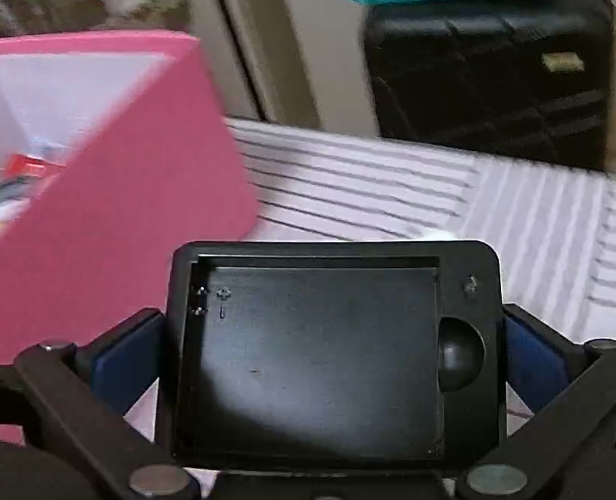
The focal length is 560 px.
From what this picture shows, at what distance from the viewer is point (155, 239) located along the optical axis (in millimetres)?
237

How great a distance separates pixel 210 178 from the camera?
0.861 feet

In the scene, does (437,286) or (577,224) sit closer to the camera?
(437,286)

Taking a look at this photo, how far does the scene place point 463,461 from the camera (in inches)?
4.36

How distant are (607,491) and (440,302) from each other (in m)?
0.073

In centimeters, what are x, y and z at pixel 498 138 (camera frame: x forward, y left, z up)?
(78.1, -27.5, 15.8)

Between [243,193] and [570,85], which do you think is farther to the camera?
[570,85]

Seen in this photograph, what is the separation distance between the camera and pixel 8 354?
0.180 m

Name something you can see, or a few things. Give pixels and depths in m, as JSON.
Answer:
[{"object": "flat black device shell", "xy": [332, 348], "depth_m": 0.125}]

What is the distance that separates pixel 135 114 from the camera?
0.692 feet

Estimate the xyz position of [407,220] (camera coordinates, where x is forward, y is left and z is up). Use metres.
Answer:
(0.283, -0.050, 0.015)

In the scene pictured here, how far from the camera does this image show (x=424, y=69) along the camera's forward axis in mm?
739

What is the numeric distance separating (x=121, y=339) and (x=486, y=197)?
216 millimetres

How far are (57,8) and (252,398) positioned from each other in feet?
4.813

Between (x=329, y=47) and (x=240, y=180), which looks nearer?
(x=240, y=180)

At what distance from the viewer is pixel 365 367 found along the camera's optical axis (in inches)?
4.79

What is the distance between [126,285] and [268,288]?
0.379ft

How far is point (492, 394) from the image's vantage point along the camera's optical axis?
0.115 meters
